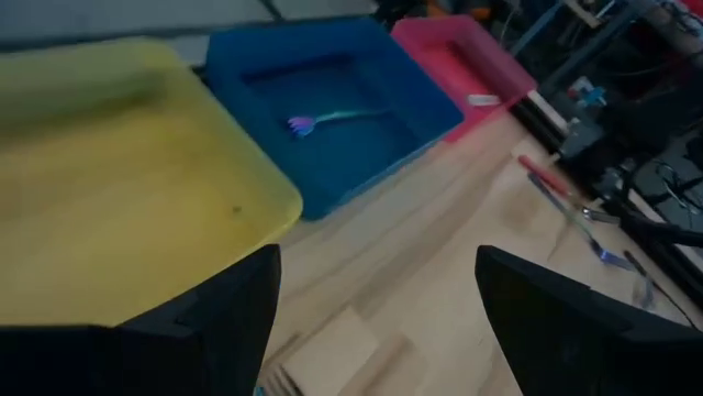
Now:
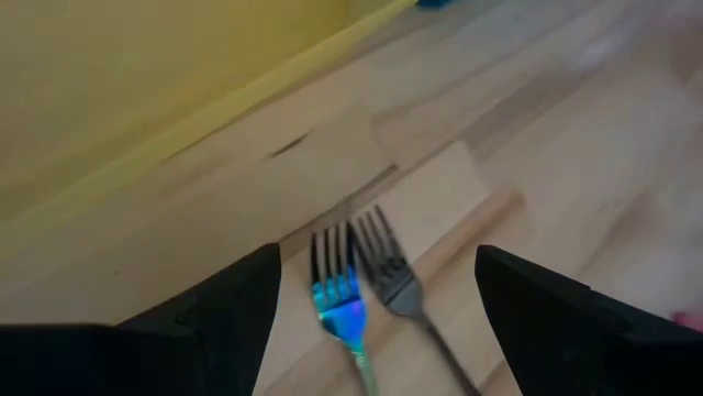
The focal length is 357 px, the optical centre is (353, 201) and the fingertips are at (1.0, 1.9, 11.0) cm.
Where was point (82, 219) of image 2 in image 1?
out of view
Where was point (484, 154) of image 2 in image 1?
[370, 313]
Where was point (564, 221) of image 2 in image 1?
[450, 356]
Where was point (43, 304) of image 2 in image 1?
out of view
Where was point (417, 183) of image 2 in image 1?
[318, 343]
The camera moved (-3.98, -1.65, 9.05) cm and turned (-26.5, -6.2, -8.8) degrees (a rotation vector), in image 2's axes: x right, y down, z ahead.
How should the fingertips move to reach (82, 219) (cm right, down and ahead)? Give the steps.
In image 1: out of view, so can't triangulate
Estimated depth ≈ 14.0 cm
Right of the camera ≈ -10.8 cm
Down from the camera ≈ 0.7 cm
Offset = (right, down, depth) − fingertips = (-10.8, 0.7, 14.0) − (1.0, 1.9, 11.0) = (-11.8, -1.2, 3.0) cm
Between the fingers? no
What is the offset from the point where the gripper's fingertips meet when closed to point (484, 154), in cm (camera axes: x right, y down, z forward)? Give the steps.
In image 1: (370, 313)
Lens distortion: small
Corrected for the turn = (370, 313) rotated by (26.5, 6.2, 8.8) degrees = (404, 149)
Shift in x = 404 − 484 = -80 px
Pixels from centre = 404 − 353 = 51 px
Depth = (focal length × move right − pixels from centre × move ahead) ÷ shift = (357 × (-3.98) − 51 × 9.05) ÷ (-80) = (-1420.86 − 461.55) ÷ (-80) = -1882.41 ÷ (-80) = 23.5 cm
Right of the camera = (x − centre x) × depth ÷ focal length = (484 − 353) × 23.5 ÷ 357 = 8.6 cm
Down from the camera = (y − centre y) × depth ÷ focal length = (154 − 201) × 23.5 ÷ 357 = -3.1 cm
Offset = (right, down, depth) − fingertips = (8.6, -3.1, 23.5) − (1.0, 1.9, 11.0) = (7.6, -5.0, 12.5) cm
Between the fingers? no
